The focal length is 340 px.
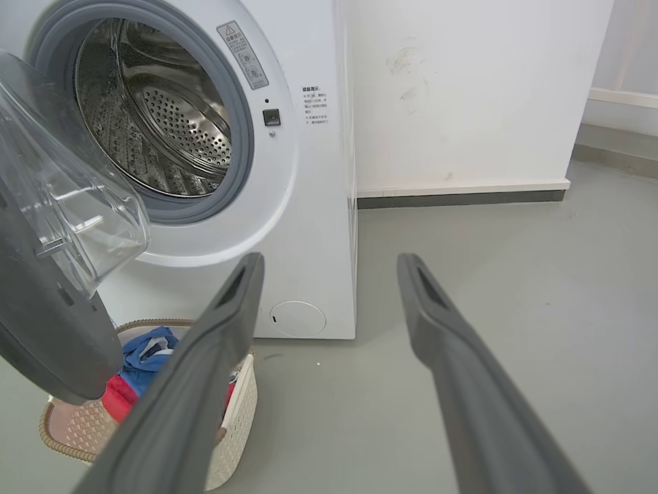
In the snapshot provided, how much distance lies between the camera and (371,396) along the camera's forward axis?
63.2 cm

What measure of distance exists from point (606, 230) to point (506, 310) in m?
0.483

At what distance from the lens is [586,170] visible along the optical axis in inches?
49.94

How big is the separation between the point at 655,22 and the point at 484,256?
1071 mm

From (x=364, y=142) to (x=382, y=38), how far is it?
0.282 meters

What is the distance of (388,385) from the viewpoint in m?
0.646

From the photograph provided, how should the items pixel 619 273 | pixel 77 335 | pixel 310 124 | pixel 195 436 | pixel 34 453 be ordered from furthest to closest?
pixel 619 273 → pixel 34 453 → pixel 310 124 → pixel 77 335 → pixel 195 436

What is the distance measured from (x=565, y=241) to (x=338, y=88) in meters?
0.860

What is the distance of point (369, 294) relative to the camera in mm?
849

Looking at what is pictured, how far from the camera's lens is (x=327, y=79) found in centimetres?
40.8

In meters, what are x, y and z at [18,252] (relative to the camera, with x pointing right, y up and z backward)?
(-0.184, -0.003, -0.191)

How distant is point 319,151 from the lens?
46.2 centimetres

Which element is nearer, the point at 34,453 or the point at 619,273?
the point at 34,453

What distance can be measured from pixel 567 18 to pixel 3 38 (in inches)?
46.09

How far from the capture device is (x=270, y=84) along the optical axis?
43.4cm

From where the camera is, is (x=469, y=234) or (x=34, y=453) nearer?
(x=34, y=453)

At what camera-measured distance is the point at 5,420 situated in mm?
639

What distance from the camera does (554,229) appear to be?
0.998m

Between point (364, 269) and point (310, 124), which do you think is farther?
point (364, 269)

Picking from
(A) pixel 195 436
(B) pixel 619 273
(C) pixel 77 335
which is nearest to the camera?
(A) pixel 195 436

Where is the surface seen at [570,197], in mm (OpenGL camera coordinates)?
(814, 168, -1133)

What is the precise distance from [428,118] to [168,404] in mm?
1071

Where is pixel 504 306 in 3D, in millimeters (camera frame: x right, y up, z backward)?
(404, -137, -782)
